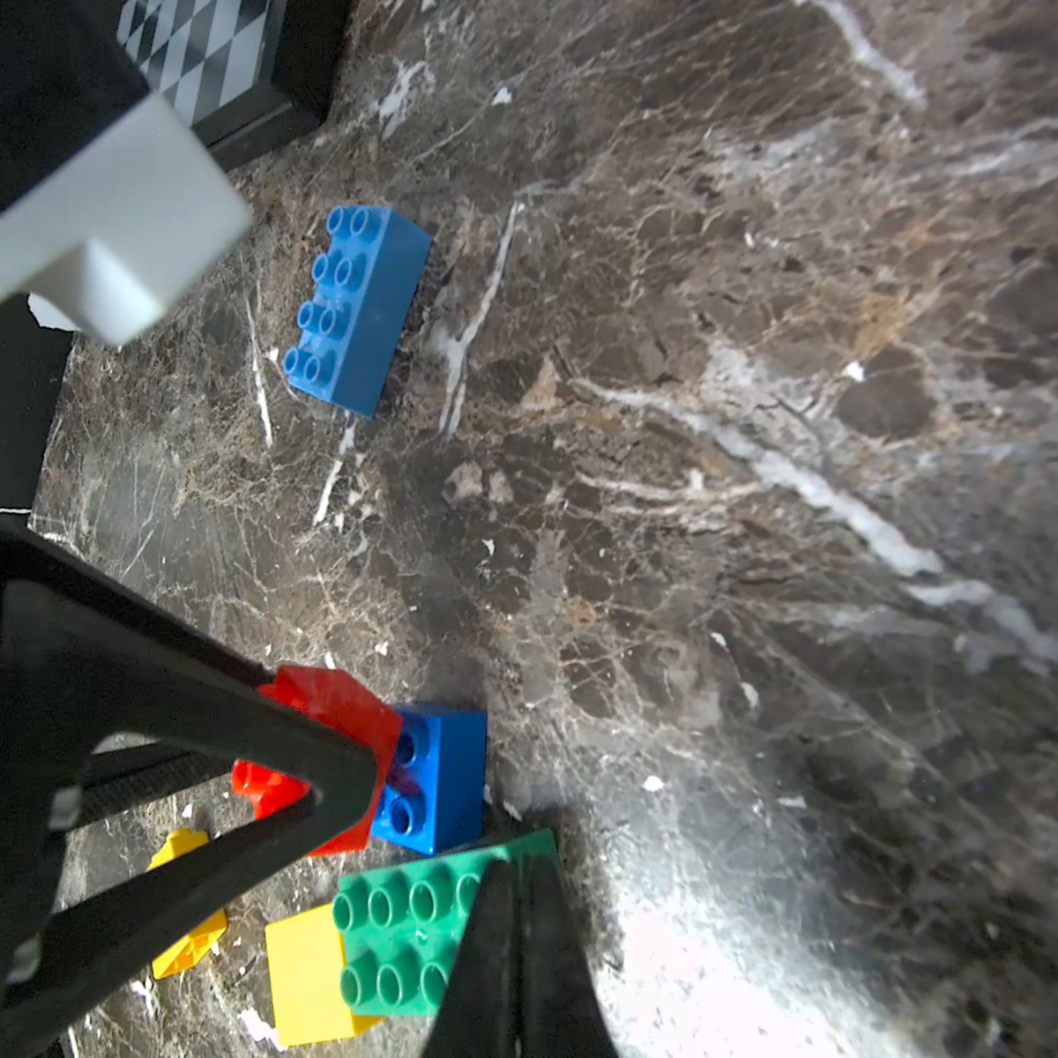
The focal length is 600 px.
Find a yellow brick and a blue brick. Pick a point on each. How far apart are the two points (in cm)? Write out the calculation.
Yellow brick: at (305, 942), depth ≈ 18.0 cm
Blue brick: at (370, 270), depth ≈ 20.0 cm
Difference in the image plane ≈ 19.9 cm
Depth difference = 20.0 - 18.0 = 2.0 cm
Straight-line distance = √(difference in the image plane² + depth difference²) = √(19.9² + 2.0²) = 20.0 cm
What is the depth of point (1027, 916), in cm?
9.4
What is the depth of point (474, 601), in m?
0.18
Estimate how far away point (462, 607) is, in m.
0.18
